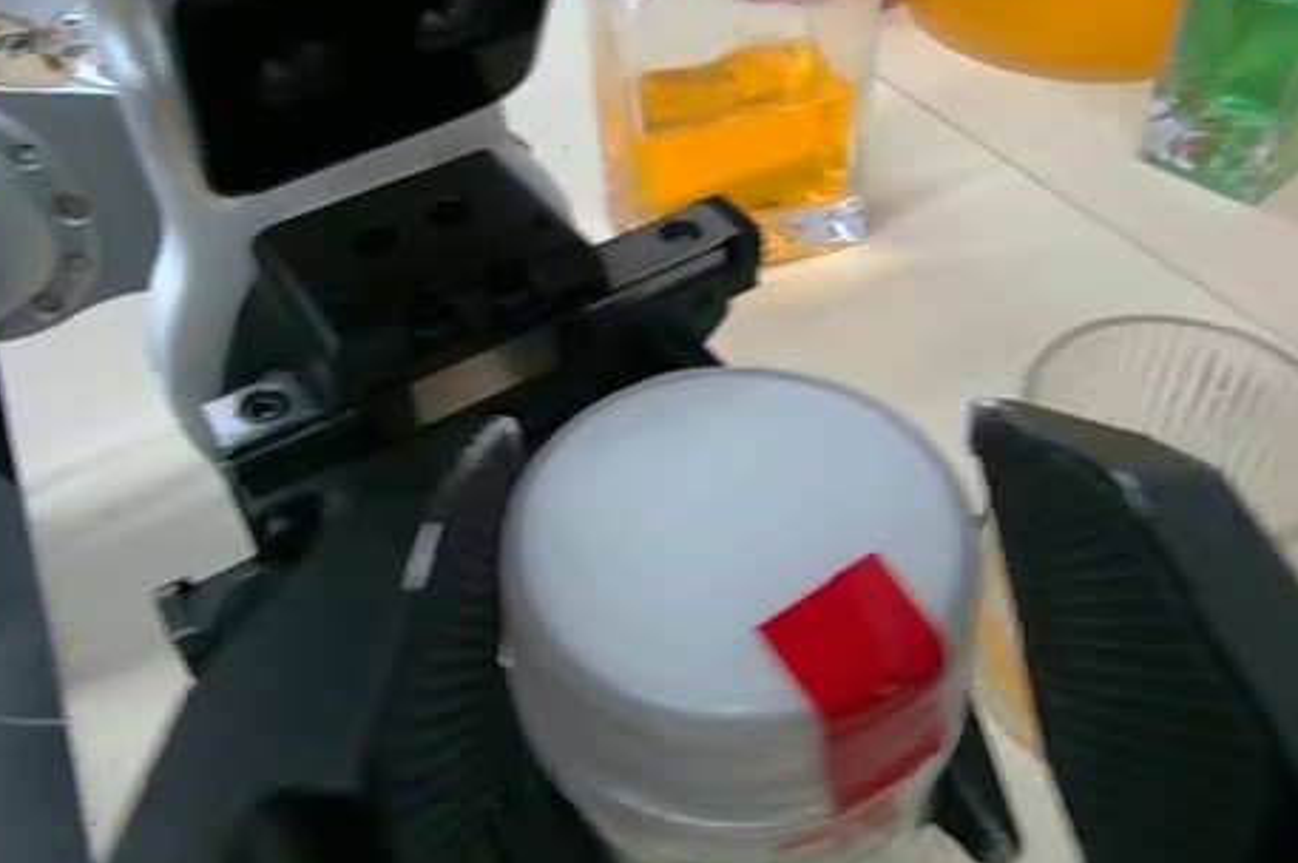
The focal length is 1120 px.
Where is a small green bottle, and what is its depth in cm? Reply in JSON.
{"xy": [1296, 4], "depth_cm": 40.2}
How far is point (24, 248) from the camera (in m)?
0.20
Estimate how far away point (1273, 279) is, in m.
0.40
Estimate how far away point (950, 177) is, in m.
0.46
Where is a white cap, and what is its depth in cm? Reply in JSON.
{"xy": [702, 498], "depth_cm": 9.6}
